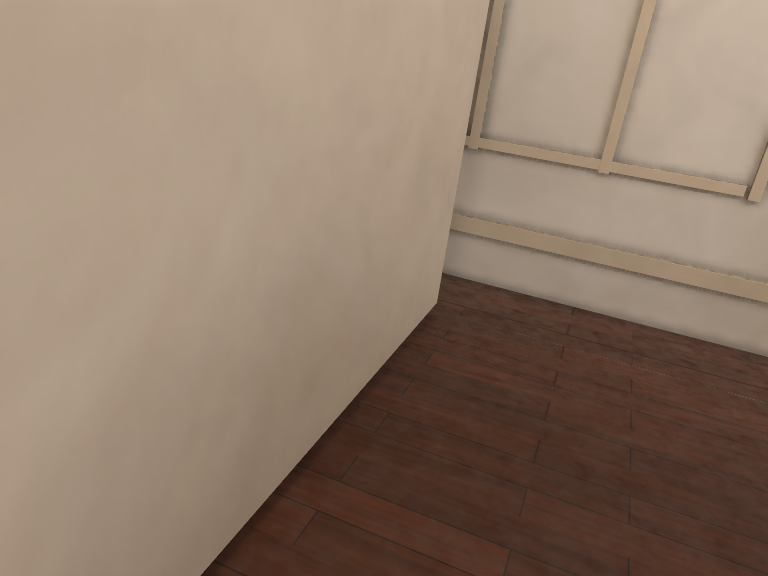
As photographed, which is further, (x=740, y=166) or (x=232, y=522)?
(x=740, y=166)

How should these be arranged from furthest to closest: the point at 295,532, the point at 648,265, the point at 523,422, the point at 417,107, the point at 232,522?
the point at 648,265, the point at 523,422, the point at 417,107, the point at 295,532, the point at 232,522

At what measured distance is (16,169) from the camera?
437 millimetres

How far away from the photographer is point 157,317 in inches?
24.79

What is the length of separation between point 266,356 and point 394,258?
54.0cm

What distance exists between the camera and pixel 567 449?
1.351 m

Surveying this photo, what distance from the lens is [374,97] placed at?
101.5cm

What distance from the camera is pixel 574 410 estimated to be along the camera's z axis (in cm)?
150.6

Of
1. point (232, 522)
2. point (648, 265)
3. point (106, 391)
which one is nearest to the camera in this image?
point (106, 391)

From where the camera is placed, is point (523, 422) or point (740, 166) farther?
point (740, 166)

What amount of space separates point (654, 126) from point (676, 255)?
43.4 centimetres

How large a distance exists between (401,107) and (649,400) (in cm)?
105.9

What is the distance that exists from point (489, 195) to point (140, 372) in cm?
169.0

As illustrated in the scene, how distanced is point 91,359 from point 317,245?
455 millimetres

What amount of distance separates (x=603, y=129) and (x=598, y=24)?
1.053ft

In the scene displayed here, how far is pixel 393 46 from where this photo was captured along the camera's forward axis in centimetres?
103.5

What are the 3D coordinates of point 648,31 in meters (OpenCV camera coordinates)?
(0.807, -0.783, 1.781)

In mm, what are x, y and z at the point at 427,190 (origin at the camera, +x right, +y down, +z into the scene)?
(109, -245, 1467)

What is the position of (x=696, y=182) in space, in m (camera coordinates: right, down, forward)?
(0.989, -0.334, 1.847)

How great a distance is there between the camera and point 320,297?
102.0 centimetres

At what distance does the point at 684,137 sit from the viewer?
1836 millimetres

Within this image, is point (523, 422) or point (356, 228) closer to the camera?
point (356, 228)

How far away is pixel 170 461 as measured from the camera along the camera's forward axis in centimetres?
72.2
